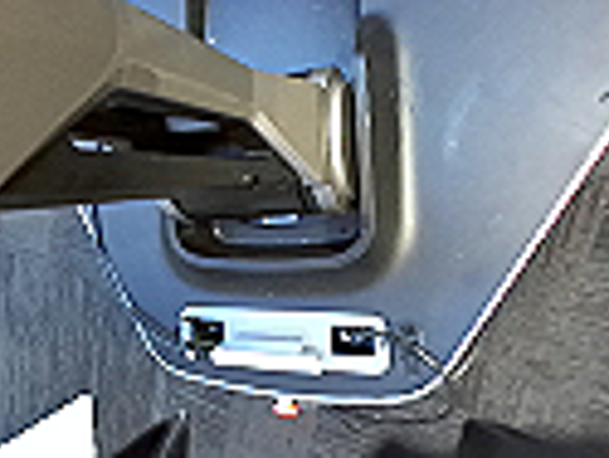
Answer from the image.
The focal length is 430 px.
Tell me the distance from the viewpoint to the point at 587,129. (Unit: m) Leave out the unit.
0.359
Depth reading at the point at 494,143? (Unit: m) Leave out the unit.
0.379
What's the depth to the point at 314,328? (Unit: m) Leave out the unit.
0.420
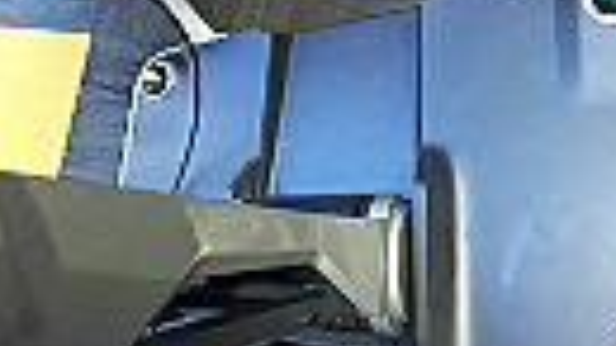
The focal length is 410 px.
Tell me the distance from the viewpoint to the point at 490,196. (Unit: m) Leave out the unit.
0.388
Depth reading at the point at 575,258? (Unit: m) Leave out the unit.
0.348
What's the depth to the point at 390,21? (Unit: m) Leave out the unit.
0.533
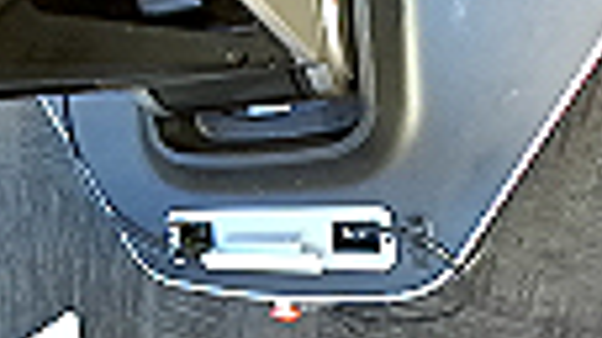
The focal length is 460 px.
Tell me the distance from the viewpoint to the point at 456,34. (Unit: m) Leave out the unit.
0.377
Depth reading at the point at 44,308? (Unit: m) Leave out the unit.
0.971
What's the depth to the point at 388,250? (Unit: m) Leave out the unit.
0.411
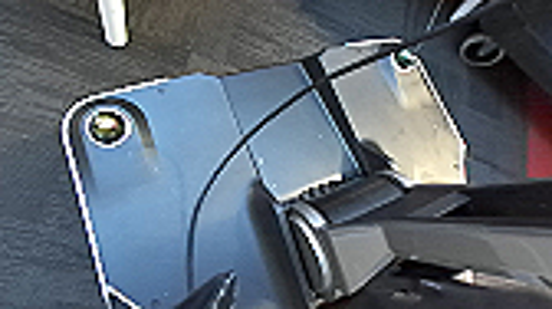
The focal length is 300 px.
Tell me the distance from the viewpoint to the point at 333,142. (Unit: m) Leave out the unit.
0.513
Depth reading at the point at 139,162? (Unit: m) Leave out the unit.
0.379
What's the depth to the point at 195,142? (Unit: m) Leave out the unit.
0.413
